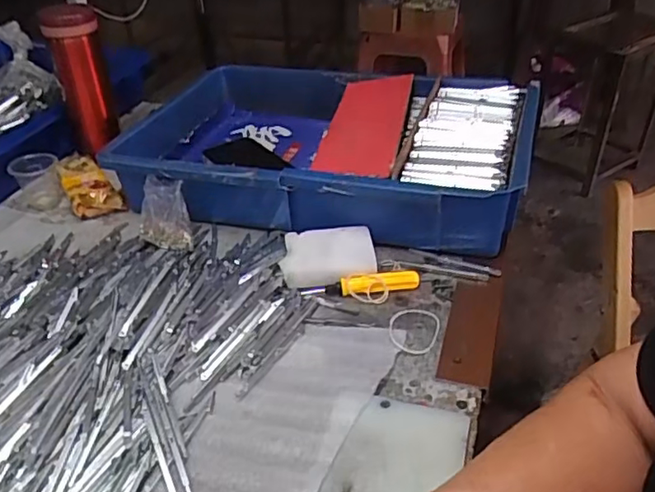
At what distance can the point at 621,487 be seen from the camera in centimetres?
30.8

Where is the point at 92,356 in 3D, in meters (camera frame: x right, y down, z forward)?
(-0.174, 0.082, 0.440)

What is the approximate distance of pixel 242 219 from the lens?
609mm

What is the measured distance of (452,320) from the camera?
1.593 ft

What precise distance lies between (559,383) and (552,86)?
40.81 inches

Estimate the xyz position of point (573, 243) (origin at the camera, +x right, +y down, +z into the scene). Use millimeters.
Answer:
(652, -6, 1583)

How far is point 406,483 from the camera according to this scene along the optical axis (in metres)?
0.368

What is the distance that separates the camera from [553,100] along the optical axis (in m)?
1.851

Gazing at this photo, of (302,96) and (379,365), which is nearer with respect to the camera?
(379,365)

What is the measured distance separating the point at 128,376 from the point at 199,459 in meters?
0.089

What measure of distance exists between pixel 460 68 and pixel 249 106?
990 millimetres

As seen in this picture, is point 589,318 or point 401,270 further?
point 589,318

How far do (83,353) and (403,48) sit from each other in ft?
4.319

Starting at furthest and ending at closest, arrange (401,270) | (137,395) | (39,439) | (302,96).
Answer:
(302,96) → (401,270) → (137,395) → (39,439)

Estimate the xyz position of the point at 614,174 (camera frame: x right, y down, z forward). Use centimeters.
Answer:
(78.4, -19.5, 163.7)

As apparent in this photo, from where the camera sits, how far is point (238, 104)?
31.78 inches

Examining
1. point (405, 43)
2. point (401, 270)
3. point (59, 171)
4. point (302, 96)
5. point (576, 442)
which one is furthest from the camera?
point (405, 43)

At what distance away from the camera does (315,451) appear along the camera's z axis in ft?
1.260

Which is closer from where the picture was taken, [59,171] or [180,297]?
[180,297]

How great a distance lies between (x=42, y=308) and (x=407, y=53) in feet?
4.219

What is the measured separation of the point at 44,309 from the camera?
0.488 meters

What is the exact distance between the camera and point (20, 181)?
26.12 inches

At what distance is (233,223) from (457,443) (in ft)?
1.082
